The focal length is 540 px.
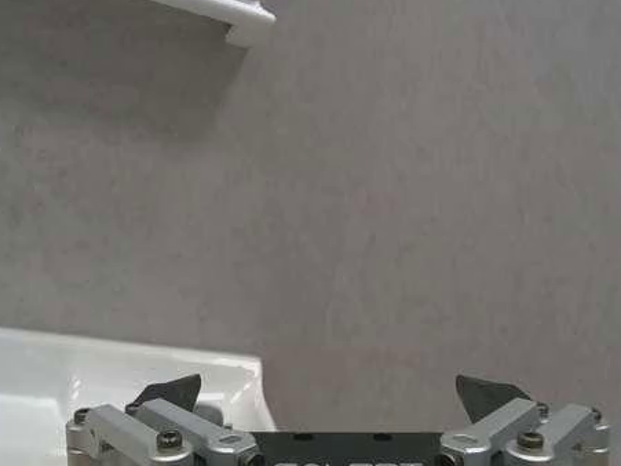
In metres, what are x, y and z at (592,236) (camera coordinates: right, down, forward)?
(0.420, 0.006, 0.805)

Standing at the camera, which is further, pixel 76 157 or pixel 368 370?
pixel 368 370

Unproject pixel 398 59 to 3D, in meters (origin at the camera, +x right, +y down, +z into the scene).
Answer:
(0.108, -0.211, 0.673)

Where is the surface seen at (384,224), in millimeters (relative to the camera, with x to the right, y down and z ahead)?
(96, -11, 703)

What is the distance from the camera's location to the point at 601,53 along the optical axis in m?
0.757

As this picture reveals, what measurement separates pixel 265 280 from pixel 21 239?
27.9 centimetres

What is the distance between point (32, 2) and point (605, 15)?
0.712 m

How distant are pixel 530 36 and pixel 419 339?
1.408 feet

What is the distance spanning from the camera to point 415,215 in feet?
2.343

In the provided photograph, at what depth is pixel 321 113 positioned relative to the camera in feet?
2.154

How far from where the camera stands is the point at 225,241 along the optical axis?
648 millimetres

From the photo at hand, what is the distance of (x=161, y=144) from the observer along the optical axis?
61.1cm

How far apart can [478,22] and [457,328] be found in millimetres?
407

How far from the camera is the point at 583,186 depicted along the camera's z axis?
2.574 ft

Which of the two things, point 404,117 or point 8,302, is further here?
point 404,117

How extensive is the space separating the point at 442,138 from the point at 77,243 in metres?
0.464

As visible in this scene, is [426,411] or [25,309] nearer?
[25,309]

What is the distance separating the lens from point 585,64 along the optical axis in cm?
75.2

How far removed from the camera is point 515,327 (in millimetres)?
791

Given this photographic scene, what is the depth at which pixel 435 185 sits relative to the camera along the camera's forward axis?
71.5 centimetres

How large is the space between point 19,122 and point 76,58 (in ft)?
0.293
